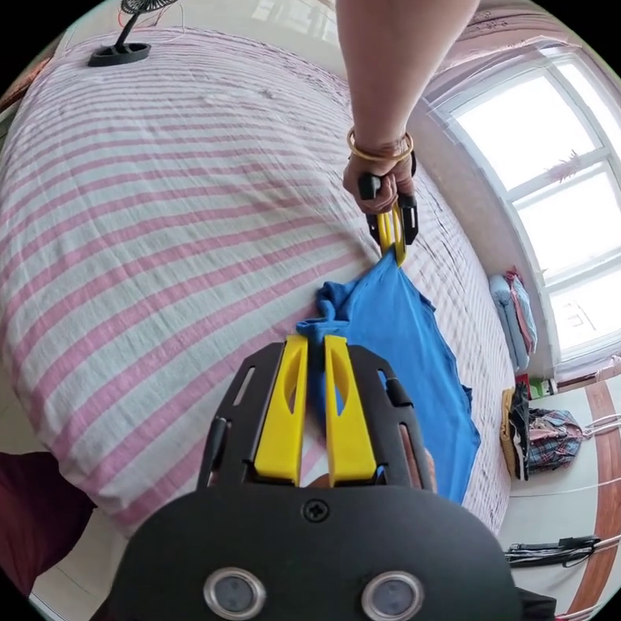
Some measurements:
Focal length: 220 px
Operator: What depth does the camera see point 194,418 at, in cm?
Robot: 14.8 cm.
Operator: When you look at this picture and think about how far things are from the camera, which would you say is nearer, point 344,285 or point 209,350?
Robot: Point 209,350.
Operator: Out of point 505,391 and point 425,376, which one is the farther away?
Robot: Point 505,391.
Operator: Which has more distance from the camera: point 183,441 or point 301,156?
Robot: Point 301,156.
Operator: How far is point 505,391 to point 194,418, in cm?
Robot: 130.2 cm.
